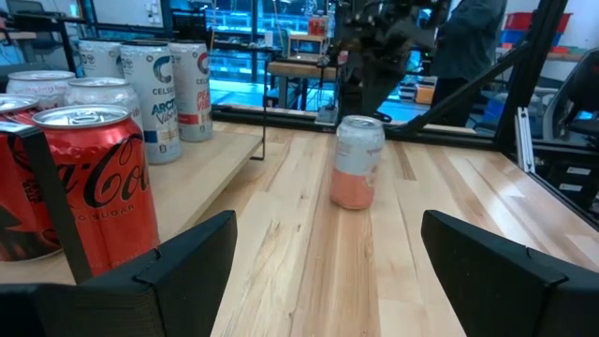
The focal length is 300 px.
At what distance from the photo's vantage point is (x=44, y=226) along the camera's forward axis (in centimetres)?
22.9

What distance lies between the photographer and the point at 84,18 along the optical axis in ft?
10.894

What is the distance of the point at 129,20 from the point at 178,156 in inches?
183.84

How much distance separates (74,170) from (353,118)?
0.313 m

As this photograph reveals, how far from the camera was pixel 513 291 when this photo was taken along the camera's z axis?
0.067 metres

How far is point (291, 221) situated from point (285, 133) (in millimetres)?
365

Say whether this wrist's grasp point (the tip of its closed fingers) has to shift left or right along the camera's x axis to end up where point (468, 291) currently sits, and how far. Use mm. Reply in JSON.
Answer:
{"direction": "right", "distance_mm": 35}

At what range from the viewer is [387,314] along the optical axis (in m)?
0.277

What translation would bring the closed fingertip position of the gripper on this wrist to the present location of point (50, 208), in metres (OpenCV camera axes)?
(-0.139, 0.000, 0.044)

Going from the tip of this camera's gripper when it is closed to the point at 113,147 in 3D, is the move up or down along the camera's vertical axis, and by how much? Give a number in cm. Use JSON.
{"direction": "up", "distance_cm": 3.5}

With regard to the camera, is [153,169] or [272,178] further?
[272,178]

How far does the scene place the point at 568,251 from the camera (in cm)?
38.6

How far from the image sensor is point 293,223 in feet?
1.307

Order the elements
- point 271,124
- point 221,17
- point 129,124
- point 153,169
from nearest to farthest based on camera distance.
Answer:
1. point 129,124
2. point 153,169
3. point 271,124
4. point 221,17

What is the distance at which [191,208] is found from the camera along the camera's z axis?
1.093 ft

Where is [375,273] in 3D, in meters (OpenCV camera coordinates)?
(0.079, 0.109, 0.323)

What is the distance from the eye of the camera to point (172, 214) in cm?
31.9

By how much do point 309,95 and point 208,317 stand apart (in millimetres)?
3165

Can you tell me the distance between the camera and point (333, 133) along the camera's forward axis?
758 mm

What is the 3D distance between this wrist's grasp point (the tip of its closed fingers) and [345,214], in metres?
0.323

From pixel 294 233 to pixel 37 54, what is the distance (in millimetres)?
4586

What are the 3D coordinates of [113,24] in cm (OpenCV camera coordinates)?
(-252.2, -196.5, 401.4)

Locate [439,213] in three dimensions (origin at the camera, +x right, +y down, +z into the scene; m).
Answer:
(0.046, 0.014, 0.100)

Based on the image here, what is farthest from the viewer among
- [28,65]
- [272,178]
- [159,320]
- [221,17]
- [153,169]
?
[221,17]

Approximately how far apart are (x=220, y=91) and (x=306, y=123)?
3439mm

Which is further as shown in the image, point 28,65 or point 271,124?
point 28,65
